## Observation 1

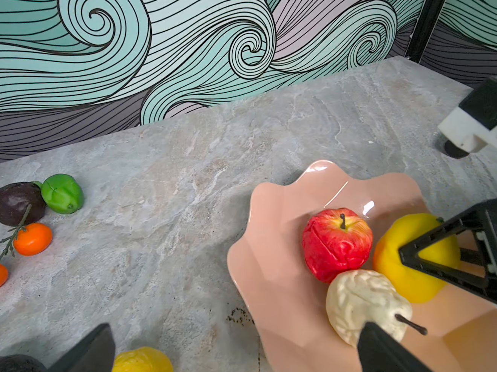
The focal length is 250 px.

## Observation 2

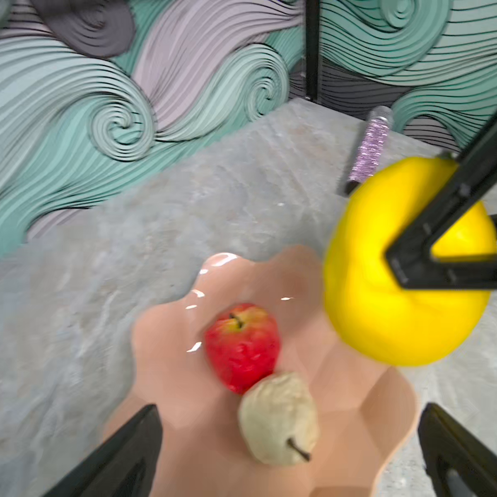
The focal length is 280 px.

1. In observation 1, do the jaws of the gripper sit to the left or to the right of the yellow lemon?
left
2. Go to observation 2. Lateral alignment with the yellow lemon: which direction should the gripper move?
right
